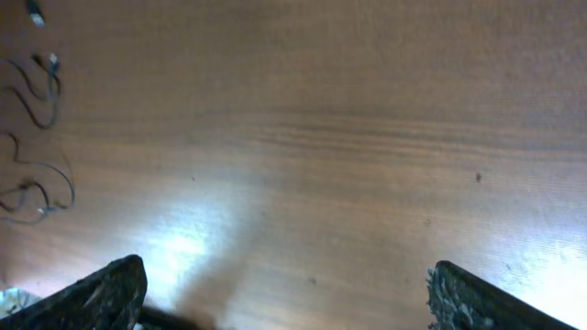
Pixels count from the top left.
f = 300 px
Which is farther away in this picture, the point at column 165, row 254 or the point at column 59, row 278? Answer: The point at column 59, row 278.
The point at column 118, row 310 closer than the point at column 134, row 189? Answer: Yes.
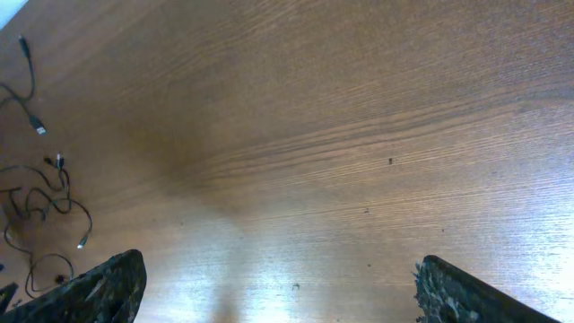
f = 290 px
Which is farther away in this picture, the point at column 82, row 63 or the point at column 362, row 282? Answer: The point at column 82, row 63.
The point at column 278, row 39 closer than the point at column 565, row 121? Answer: No.
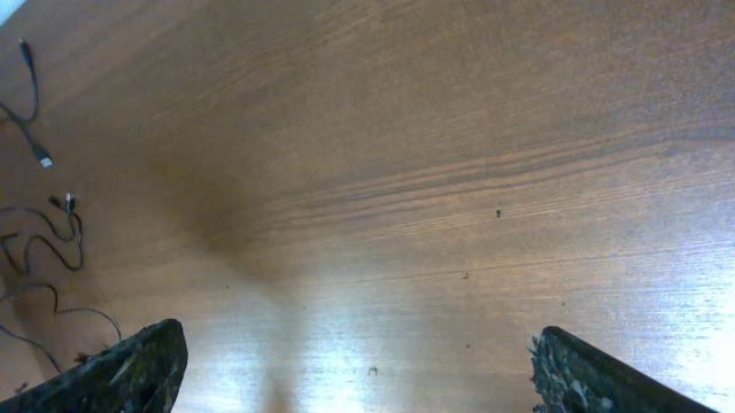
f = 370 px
Which is farther away in this picture, the point at column 587, row 382 or the point at column 470, row 127? Answer: The point at column 470, row 127.
The point at column 218, row 196 closer than the point at column 498, row 158? Answer: No.
